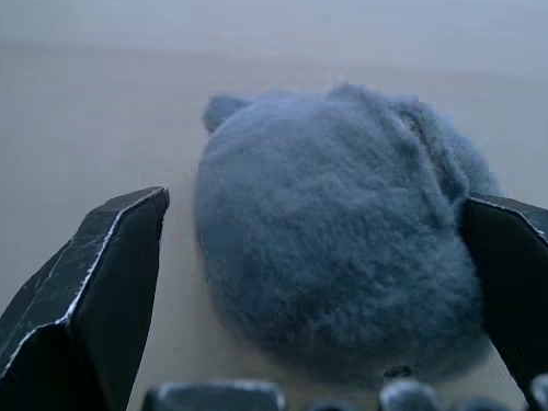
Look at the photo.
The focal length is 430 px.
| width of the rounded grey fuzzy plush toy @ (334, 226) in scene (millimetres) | 58 |
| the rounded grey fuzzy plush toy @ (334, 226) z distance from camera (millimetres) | 80 |
